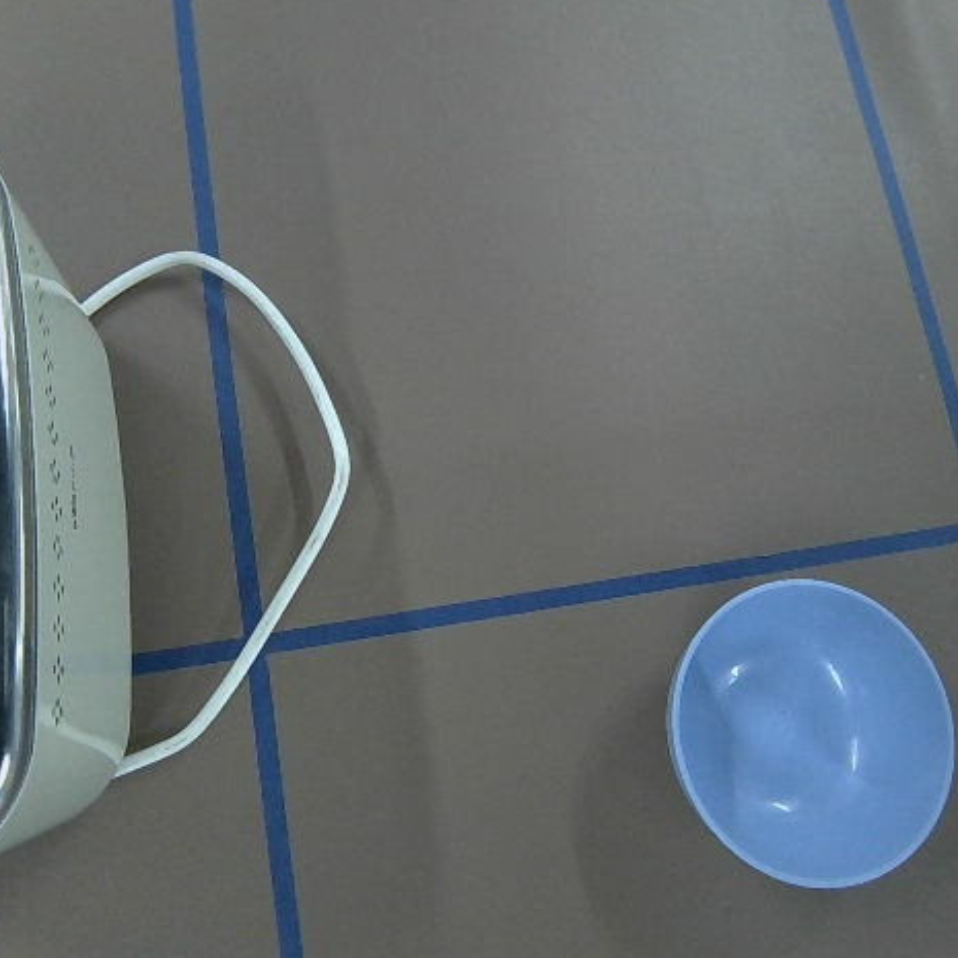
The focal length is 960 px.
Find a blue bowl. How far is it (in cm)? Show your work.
Position in the image: (808, 701)
Opposite edges: (714, 832), (911, 635)
Span in pixels = sqrt((911 - 714)^2 + (832 - 635)^2) = 279 px
Physical span: about 13.4 cm
Depth = focal length * physical span / span in pixels = 960 * 13.4 / 279 = 46.1 cm
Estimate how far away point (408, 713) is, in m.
0.468
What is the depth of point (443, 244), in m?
0.526
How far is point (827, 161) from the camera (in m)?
0.571
